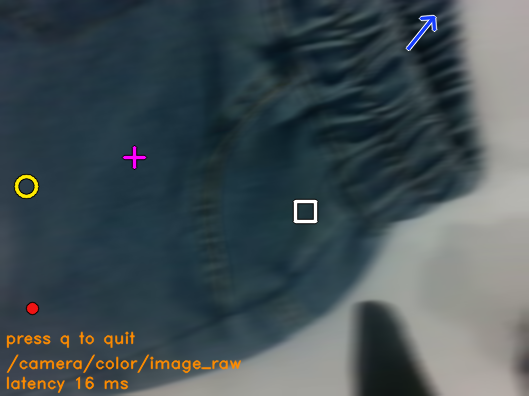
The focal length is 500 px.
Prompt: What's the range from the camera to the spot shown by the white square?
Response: 21.2 centimetres.

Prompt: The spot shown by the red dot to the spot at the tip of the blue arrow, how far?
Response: 26.1 centimetres or so.

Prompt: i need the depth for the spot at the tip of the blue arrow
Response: The spot at the tip of the blue arrow sits about 18.6 centimetres away.

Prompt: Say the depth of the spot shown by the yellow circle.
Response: It's about 27.9 centimetres away.

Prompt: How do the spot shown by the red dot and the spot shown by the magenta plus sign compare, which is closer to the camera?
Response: It looks like the spot shown by the magenta plus sign is nearer.

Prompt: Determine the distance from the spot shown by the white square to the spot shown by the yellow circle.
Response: Estimated: 16.3 centimetres.

